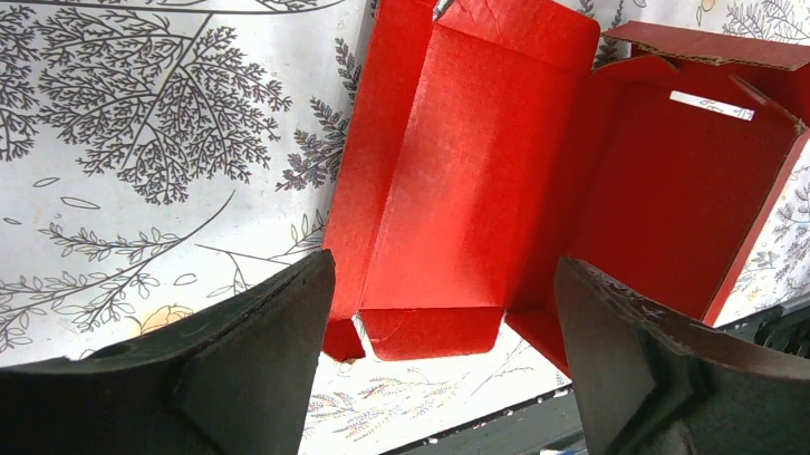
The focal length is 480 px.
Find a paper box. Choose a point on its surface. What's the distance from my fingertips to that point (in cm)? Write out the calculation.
Where the fingertips would meet: at (443, 268), depth ≈ 14.9 cm
Paper box: at (526, 161), depth ≈ 20.5 cm
Ahead = object depth - fingertip depth = 20.5 - 14.9 = 5.6 cm
Right of the fingertips ≈ 3.4 cm
Down from the fingertips ≈ -3.9 cm
Straight-line distance = √(ahead² + right² + down²) = √(5.6² + 3.4² + (-3.9)²) = 7.6 cm
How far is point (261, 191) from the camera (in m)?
0.162
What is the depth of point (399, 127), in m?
0.171
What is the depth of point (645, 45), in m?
0.182
